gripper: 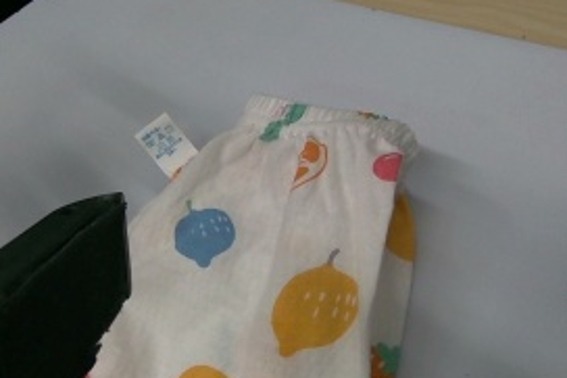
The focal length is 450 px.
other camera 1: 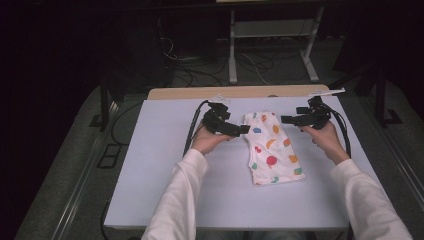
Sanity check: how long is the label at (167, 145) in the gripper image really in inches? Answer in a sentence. The span of the label at (167, 145) in the gripper image along its longest direction is 1.2 inches.
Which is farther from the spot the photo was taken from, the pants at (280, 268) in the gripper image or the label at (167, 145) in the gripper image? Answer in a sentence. Of the pants at (280, 268) in the gripper image and the label at (167, 145) in the gripper image, the more remote from the camera is the label.
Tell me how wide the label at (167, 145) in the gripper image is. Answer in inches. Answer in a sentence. Edge to edge, the label at (167, 145) in the gripper image spans 0.8 inches.
